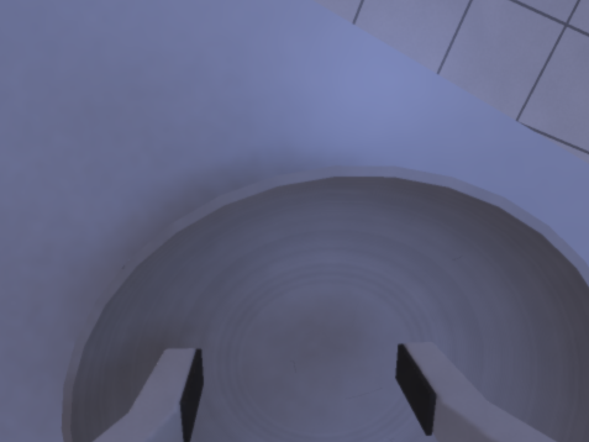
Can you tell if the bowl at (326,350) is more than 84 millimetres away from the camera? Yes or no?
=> yes
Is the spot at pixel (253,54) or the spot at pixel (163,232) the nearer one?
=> the spot at pixel (163,232)
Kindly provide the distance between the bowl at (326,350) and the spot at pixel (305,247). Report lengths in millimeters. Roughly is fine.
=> approx. 53 millimetres
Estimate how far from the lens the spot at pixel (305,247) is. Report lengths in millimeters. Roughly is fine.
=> approx. 157 millimetres
